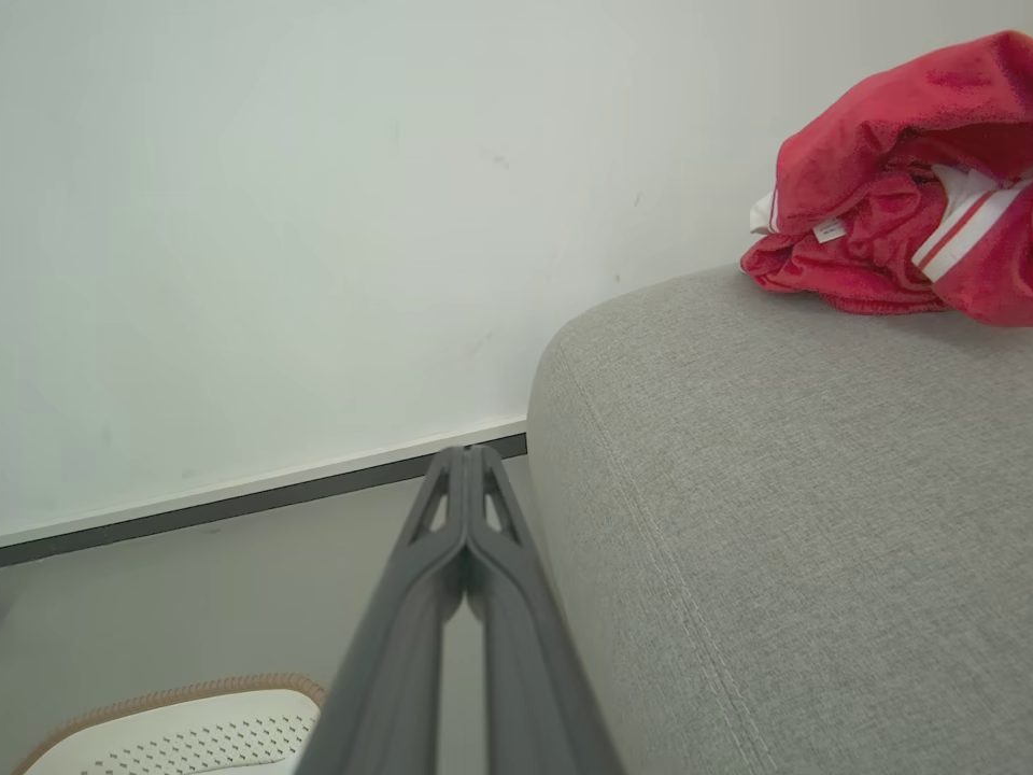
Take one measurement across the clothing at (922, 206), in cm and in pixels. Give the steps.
Real size ~ 13.4 cm
Opposite edges: (911, 312), (940, 50)
Size in pixels = sqrt((940 - 911)**2 + (312 - 50)**2) = 264 px
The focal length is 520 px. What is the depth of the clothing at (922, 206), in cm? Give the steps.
Distance from the camera = focal length * real size / size in pixels = 520 * 13.4 / 264 = 26.4 cm
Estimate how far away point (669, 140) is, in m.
0.596
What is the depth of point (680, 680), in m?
0.218
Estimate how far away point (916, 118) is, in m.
0.223
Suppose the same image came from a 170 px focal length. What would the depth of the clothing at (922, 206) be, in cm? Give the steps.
Distance from the camera = focal length * real size / size in pixels = 170 * 13.4 / 264 = 8.6 cm
